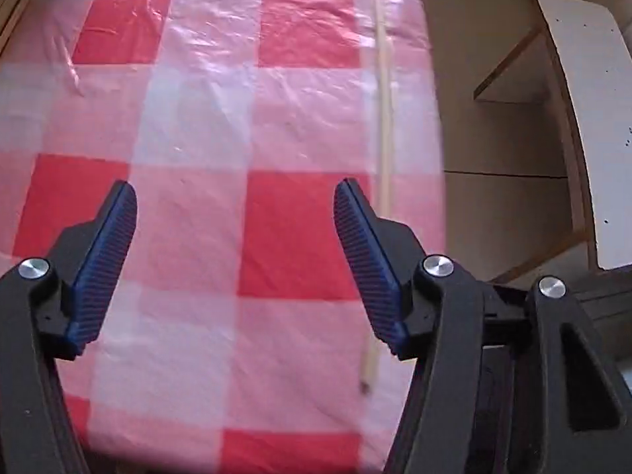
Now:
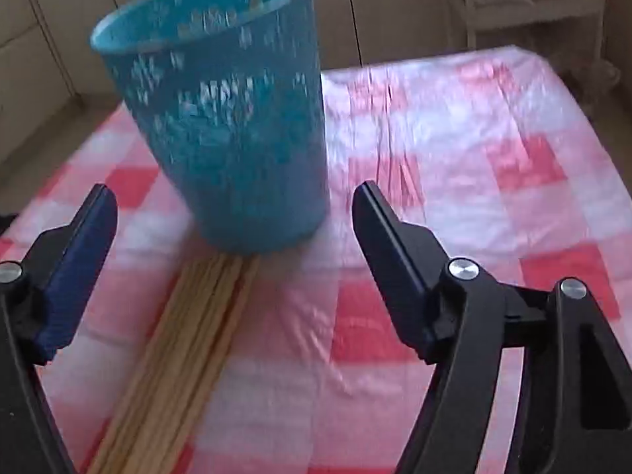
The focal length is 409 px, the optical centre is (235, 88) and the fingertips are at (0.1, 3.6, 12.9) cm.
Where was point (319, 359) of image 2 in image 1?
[63, 61]
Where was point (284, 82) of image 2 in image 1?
out of view
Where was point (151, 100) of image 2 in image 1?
out of view
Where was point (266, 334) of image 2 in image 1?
[28, 42]
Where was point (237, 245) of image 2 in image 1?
out of view
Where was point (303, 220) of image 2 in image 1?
out of view
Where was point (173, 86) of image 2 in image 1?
out of view
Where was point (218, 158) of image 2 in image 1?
out of view
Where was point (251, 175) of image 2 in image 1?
out of view
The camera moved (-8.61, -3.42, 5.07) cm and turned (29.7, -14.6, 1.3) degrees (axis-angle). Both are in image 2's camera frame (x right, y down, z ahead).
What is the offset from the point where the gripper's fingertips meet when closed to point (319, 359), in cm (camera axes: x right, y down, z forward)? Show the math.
Match in image 1: (63, 61)
Lens distortion: too large to triangulate
Estimated depth ≈ 17.3 cm
Right of the camera ≈ 4.4 cm
Down from the camera ≈ 13.9 cm
Offset = (right, down, depth) − fingertips = (4.4, 13.9, 17.3) − (0.1, 3.6, 12.9) = (4.3, 10.3, 4.4) cm
Between the fingers? no
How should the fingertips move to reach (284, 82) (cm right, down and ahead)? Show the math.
Match in image 1: out of view, so can't triangulate
Estimated depth ≈ 19.7 cm
Right of the camera = (x − centre x) × depth ÷ focal length = (284 − 235) × 19.7 ÷ 409 = 2.4 cm
Down from the camera = (y − centre y) × depth ÷ focal length = (82 − 88) × 19.7 ÷ 409 = -0.3 cm
Offset = (right, down, depth) − fingertips = (2.4, -0.3, 19.7) − (0.1, 3.6, 12.9) = (2.3, -3.9, 6.8) cm
Between the fingers? no
